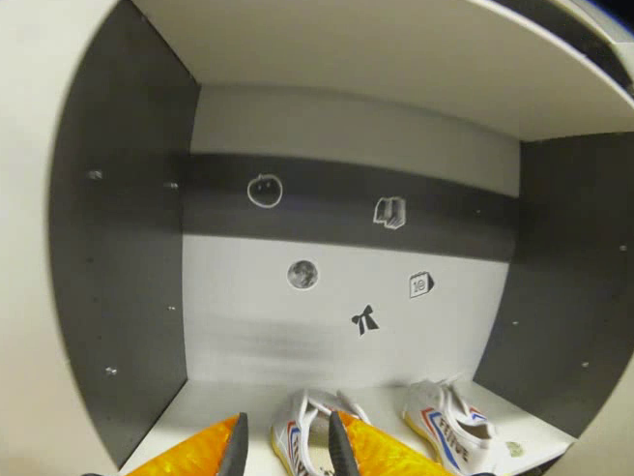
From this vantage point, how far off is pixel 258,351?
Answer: 48.6 cm
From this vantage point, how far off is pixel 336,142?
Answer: 43.1 cm
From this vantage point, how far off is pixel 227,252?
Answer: 44.2 cm
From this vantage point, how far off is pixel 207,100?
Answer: 38.9 cm
